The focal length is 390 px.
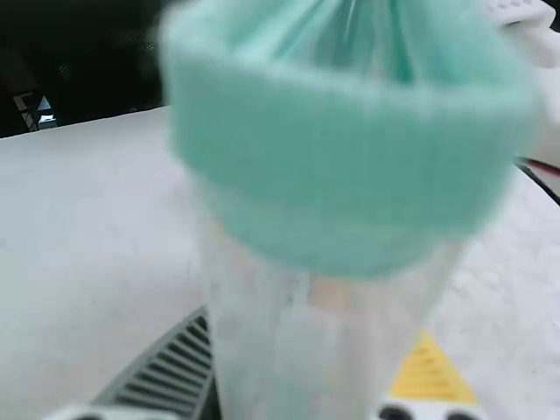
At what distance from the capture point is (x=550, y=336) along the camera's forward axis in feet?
0.792

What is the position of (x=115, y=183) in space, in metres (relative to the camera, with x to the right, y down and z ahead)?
(-0.147, -0.025, 0.356)

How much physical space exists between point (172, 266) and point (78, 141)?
0.678 ft

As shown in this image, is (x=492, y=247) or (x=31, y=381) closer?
(x=31, y=381)

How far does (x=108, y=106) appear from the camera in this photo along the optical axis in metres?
0.585

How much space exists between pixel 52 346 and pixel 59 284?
4.8 centimetres

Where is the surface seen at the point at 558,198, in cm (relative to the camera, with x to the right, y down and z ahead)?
(23.4, -1.1, 33.2)

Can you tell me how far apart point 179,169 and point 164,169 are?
15mm

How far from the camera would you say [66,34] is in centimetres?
48.6

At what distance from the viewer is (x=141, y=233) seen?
1.020 feet

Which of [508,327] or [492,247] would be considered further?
[492,247]

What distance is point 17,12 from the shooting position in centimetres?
44.7

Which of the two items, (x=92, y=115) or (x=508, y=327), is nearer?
(x=508, y=327)

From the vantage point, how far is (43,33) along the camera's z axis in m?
0.479

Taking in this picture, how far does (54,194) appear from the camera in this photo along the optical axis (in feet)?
1.136

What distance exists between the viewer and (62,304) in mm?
265

